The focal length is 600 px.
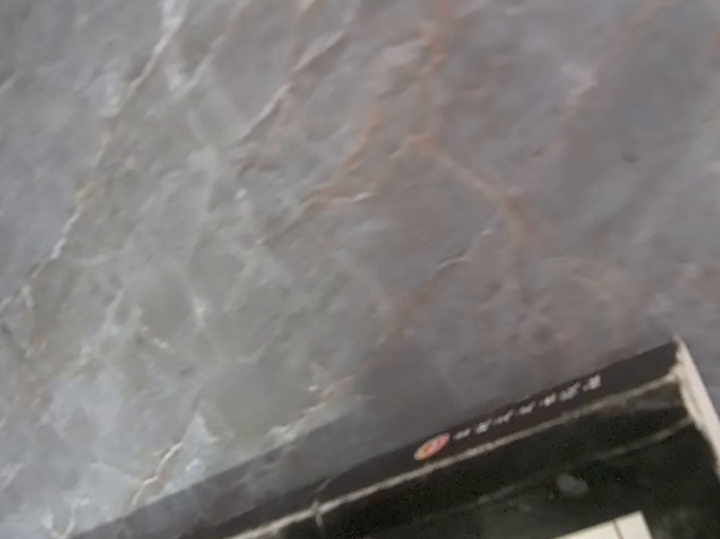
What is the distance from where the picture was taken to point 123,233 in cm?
13.3

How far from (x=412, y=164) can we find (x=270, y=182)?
0.027 metres

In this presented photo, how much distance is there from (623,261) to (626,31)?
0.105 ft

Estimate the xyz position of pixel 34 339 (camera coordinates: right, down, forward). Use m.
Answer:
(-0.062, 0.014, 0.149)

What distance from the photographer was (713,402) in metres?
0.082

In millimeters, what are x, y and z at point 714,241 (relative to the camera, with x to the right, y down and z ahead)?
(51, -4, 79)

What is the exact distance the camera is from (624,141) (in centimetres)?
8.3

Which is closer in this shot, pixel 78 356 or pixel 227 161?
pixel 227 161

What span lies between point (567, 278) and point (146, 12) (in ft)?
0.280

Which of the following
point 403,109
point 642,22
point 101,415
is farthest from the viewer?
point 101,415

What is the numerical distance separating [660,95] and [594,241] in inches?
0.89

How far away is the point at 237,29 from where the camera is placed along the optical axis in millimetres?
113

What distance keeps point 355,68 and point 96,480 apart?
0.099 m

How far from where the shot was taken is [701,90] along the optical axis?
0.077 meters

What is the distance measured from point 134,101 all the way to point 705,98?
0.326 ft

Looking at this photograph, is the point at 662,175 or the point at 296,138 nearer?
the point at 662,175

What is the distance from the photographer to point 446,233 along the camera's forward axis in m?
0.100

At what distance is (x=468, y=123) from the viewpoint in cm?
9.5

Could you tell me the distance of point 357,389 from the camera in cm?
11.3

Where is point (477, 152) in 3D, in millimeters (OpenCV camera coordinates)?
(19, -18, 95)

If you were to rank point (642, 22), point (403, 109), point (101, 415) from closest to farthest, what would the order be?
point (642, 22) < point (403, 109) < point (101, 415)

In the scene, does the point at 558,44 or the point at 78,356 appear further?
the point at 78,356

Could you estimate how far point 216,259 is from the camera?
0.123m
